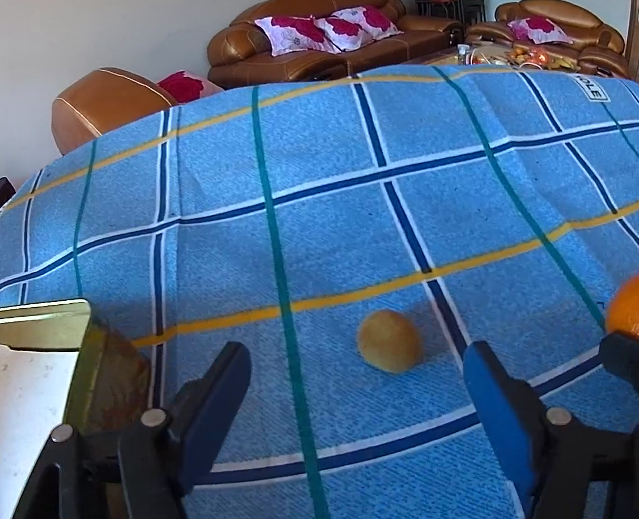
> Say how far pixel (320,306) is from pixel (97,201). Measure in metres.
Measured point to point, pixel (320,306) and pixel (97,201) are 0.199 metres apart.
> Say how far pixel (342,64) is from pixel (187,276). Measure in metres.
Measured point to point, pixel (342,64) and pixel (187,276) are 2.116 metres apart.
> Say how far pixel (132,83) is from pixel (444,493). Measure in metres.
Measured point to point, pixel (132,83) and pixel (444,493) are 1.293 metres apart.
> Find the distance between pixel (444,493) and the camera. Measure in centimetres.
Along the camera's viewing axis, pixel (444,493) is 10.5 centimetres out.
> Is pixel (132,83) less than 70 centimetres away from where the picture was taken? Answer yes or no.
No
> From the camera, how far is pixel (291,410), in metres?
In camera coordinates, pixel (291,410) has a depth of 0.142 metres.
